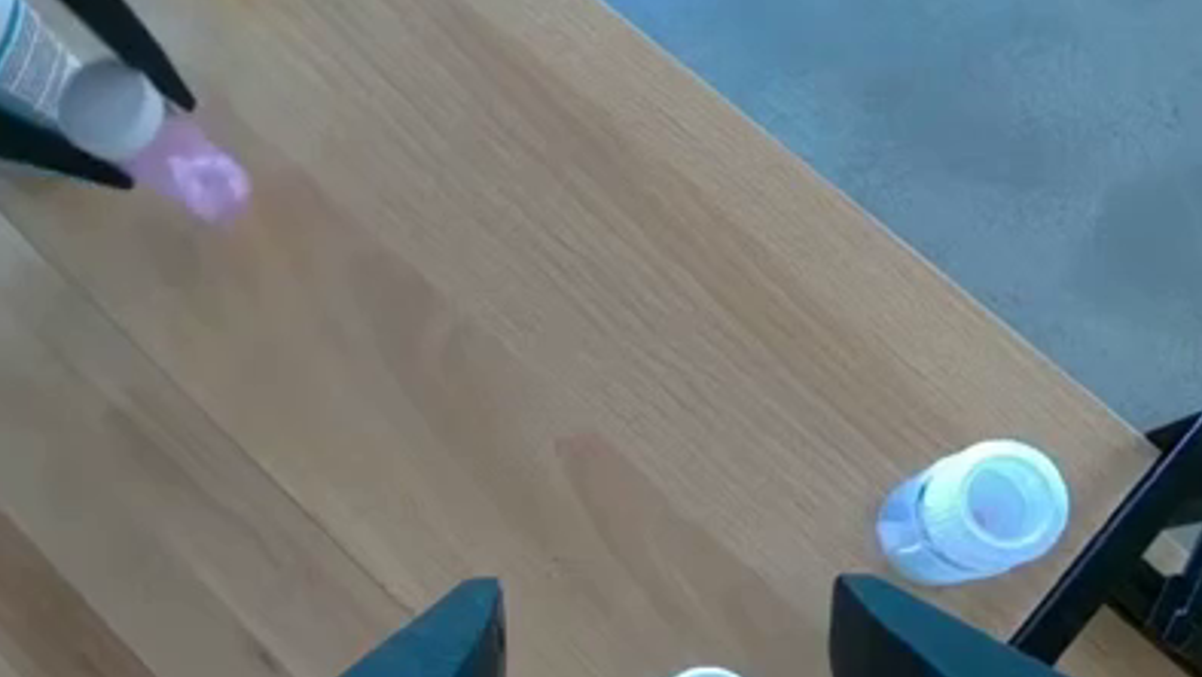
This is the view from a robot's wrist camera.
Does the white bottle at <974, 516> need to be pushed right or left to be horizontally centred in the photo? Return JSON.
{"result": "left"}
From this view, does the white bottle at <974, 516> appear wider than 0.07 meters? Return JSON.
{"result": false}
